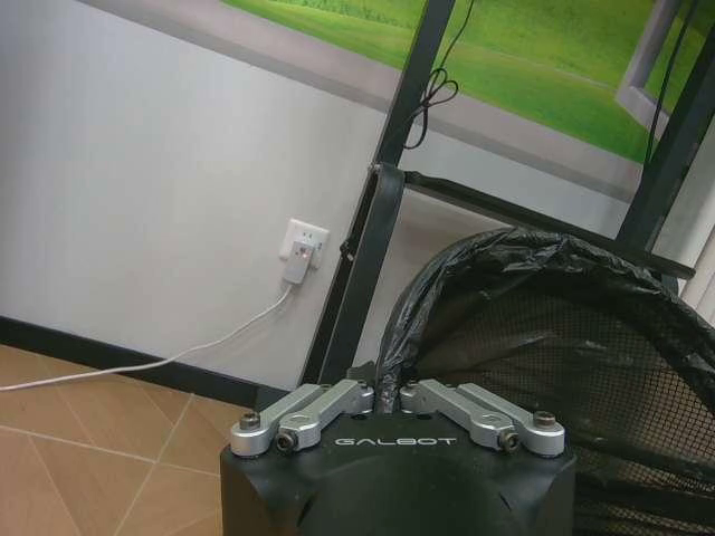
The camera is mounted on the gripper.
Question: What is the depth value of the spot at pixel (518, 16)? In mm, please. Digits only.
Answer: 842

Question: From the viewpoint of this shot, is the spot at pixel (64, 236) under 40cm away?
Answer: nope

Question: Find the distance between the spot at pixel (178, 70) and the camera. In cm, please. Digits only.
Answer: 81.5

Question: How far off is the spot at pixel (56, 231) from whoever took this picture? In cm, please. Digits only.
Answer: 86.4

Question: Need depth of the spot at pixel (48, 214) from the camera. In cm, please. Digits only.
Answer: 85.5

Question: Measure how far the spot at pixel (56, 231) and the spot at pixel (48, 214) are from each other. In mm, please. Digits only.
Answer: 35

